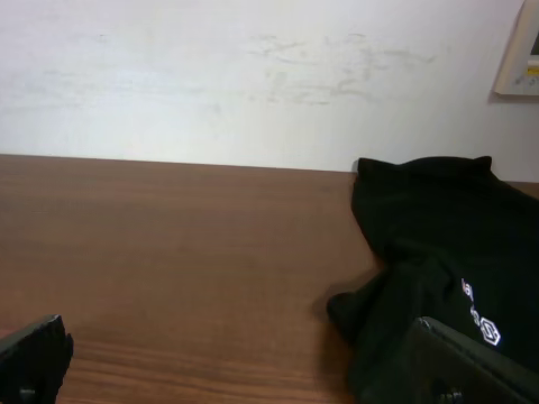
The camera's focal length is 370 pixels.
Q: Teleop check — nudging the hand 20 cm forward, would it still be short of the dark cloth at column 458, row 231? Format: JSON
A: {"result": true}
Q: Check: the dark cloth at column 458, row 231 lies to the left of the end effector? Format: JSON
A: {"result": false}
